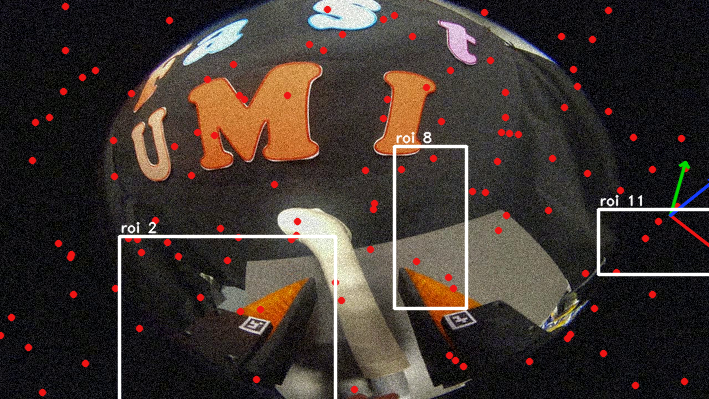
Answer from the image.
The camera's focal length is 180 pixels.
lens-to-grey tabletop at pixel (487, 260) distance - 23.5 cm
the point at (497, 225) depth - 31.7 cm
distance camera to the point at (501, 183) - 66.7 cm
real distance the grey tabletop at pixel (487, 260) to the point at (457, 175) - 44.6 cm
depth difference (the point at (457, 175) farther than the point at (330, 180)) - 9.8 cm
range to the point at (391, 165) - 50.9 cm
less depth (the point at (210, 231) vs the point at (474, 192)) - The point at (210, 231)
